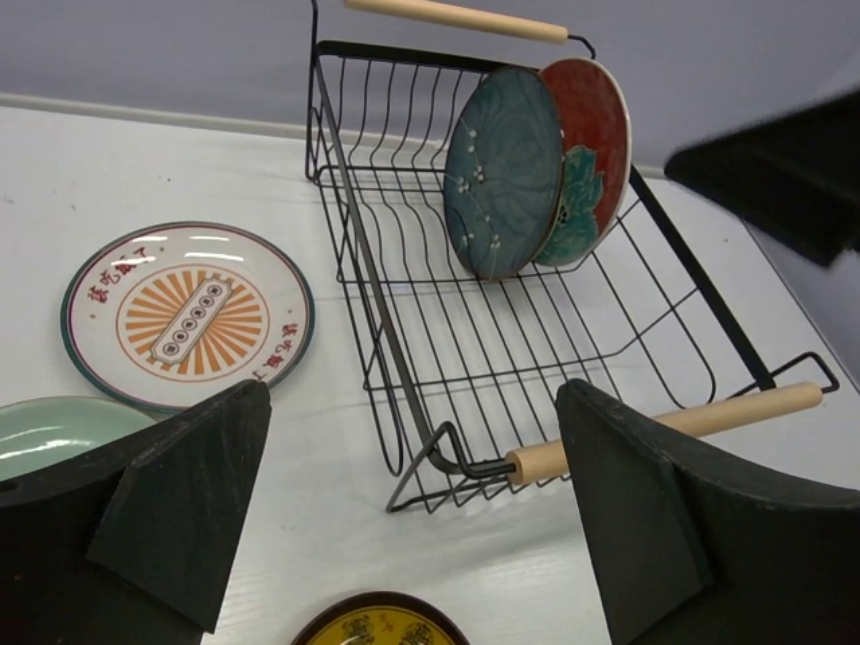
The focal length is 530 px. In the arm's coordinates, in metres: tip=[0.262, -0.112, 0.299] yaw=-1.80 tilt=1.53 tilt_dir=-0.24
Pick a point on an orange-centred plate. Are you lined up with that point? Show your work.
Orange-centred plate: pixel (190, 316)
Going straight down, the gripper lands at: (311, 585)
Gap right in the image ≈ -0.134 m
Gap up in the image ≈ 0.206 m
Image right, in the arm's axes = (cos(yaw), sin(yaw)) = (cos(-1.80), sin(-1.80)) = (-0.227, -0.974)
Image up, in the arm's axes = (-sin(yaw), cos(yaw)) = (0.974, -0.227)
Move = gap right × image right + gap up × image up = -0.134 × (-0.227, -0.974) + 0.206 × (0.974, -0.227) = (0.231, 0.084) m
Goal = tip + move = (0.262, -0.112) + (0.231, 0.084) = (0.493, -0.028) m
Length of the move = √(0.231² + 0.084²) = 0.246 m
Lined up (within 0.02 m)? 0.246 ≥ 0.02, so no
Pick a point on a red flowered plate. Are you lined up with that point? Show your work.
Red flowered plate: pixel (604, 113)
Going straight down, the gripper lands at: (311, 585)
Gap right in the image ≈ 0.198 m
Gap up in the image ≈ 0.378 m
Image right, in the arm's axes = (cos(yaw), sin(yaw)) = (cos(-1.80), sin(-1.80)) = (-0.227, -0.974)
Image up, in the arm's axes = (-sin(yaw), cos(yaw)) = (0.974, -0.227)
Move = gap right × image right + gap up × image up = 0.198 × (-0.227, -0.974) + 0.378 × (0.974, -0.227) = (0.323, -0.279) m
Goal = tip + move = (0.262, -0.112) + (0.323, -0.279) = (0.585, -0.391) m
Length of the move = √(0.323² + (-0.279)²) = 0.427 m
Lined up (within 0.02 m)? 0.427 ≥ 0.02, so no
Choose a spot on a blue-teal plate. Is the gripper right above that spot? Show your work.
Blue-teal plate: pixel (500, 174)
Going straight down, the gripper lands at: (311, 585)
Gap right in the image ≈ 0.125 m
Gap up in the image ≈ 0.362 m
Image right, in the arm's axes = (cos(yaw), sin(yaw)) = (cos(-1.80), sin(-1.80)) = (-0.227, -0.974)
Image up, in the arm's axes = (-sin(yaw), cos(yaw)) = (0.974, -0.227)
Move = gap right × image right + gap up × image up = 0.125 × (-0.227, -0.974) + 0.362 × (0.974, -0.227) = (0.324, -0.204) m
Goal = tip + move = (0.262, -0.112) + (0.324, -0.204) = (0.586, -0.316) m
Length of the move = √(0.324² + (-0.204)²) = 0.383 m
Lined up (within 0.02 m)? 0.383 ≥ 0.02, so no
